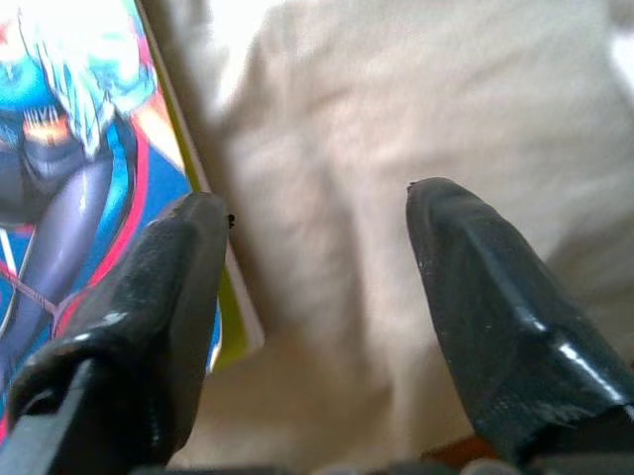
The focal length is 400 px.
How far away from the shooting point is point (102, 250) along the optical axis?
135 millimetres

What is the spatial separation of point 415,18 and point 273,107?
5.5cm

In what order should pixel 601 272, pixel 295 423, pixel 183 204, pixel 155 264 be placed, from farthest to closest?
1. pixel 295 423
2. pixel 601 272
3. pixel 183 204
4. pixel 155 264

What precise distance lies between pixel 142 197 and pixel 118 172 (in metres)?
0.01

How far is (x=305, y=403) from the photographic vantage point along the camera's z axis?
0.434 ft

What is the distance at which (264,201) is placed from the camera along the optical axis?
0.14 metres

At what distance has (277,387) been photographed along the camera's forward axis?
0.13 meters

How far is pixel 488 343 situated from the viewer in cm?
6.4

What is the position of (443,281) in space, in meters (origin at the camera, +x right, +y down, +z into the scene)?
(0.026, 0.010, 0.079)

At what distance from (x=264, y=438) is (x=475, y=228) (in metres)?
0.10

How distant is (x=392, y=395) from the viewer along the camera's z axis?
0.13 m

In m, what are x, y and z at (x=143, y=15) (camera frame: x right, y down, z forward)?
(-0.064, -0.082, 0.149)

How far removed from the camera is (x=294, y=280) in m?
0.13

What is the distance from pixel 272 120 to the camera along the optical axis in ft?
0.46

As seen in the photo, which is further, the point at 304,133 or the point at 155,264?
the point at 304,133

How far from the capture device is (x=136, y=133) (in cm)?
13.8

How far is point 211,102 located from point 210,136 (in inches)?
0.51

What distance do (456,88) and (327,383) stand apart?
0.343 feet

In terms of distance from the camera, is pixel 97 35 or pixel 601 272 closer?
pixel 601 272

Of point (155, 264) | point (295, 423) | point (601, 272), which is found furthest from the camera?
point (295, 423)

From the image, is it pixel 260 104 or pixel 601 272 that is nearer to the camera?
pixel 601 272

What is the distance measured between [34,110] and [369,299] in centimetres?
14.1

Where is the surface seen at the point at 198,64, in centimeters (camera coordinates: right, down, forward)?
(-4.3, -6.3, 14.9)
